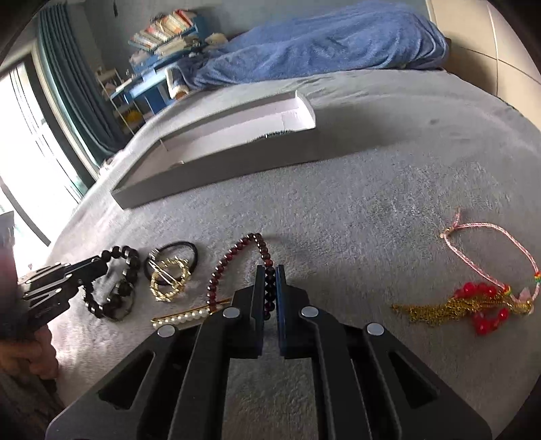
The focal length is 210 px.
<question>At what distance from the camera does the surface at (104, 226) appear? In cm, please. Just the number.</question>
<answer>26.5</answer>
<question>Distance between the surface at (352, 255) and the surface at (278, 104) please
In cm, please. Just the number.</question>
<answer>30.5</answer>
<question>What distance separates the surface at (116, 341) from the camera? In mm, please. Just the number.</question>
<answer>119</answer>
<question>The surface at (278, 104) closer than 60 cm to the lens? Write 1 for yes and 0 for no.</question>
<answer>1</answer>
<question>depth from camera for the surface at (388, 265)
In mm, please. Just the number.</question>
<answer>111</answer>
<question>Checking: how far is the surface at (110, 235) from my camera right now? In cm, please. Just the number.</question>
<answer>23.9</answer>
